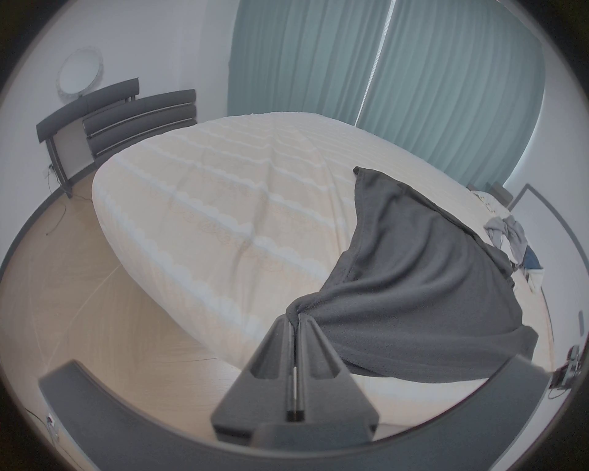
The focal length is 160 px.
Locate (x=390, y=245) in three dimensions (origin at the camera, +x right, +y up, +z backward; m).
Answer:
(0.119, -0.013, -0.178)

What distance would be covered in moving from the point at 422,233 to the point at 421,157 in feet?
5.223

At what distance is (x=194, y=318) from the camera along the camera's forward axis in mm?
121

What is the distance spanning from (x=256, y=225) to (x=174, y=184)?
0.502ft

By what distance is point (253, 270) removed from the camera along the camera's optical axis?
0.143m

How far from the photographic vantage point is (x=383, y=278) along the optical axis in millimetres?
138

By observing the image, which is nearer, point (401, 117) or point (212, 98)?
point (401, 117)

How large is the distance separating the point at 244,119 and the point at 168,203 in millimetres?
514

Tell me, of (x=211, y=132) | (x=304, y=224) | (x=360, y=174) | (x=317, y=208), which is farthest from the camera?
(x=211, y=132)

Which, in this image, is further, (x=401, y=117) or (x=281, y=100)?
(x=281, y=100)

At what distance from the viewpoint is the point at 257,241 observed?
0.540 feet

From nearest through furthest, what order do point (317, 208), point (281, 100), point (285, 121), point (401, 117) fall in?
1. point (317, 208)
2. point (285, 121)
3. point (401, 117)
4. point (281, 100)

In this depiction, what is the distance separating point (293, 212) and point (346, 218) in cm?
7.6

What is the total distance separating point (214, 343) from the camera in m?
0.120

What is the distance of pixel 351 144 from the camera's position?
529mm

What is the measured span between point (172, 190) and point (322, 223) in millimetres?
215

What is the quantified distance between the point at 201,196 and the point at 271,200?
9.5 centimetres

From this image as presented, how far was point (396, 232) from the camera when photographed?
7.72 inches

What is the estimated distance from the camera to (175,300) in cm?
12.4

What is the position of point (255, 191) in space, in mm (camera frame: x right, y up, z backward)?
(-54, 63, -216)

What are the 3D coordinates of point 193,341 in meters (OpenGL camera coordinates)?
(-0.313, -0.330, -0.390)

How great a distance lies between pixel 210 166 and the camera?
244 mm

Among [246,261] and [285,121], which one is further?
[285,121]
